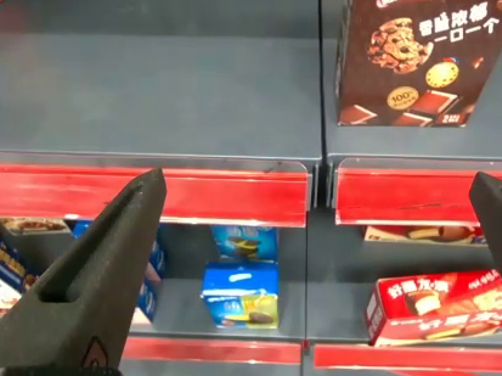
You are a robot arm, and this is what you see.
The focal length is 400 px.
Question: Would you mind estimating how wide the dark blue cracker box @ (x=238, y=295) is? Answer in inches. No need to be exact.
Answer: I'd put it at 4 inches.

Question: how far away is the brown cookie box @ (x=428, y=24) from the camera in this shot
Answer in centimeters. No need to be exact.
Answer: 21 centimeters or so.

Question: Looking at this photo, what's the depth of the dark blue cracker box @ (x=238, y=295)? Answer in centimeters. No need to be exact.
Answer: Close to 49 centimeters.

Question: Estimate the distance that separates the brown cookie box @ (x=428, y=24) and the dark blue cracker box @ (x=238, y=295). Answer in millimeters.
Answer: roughly 376 millimeters

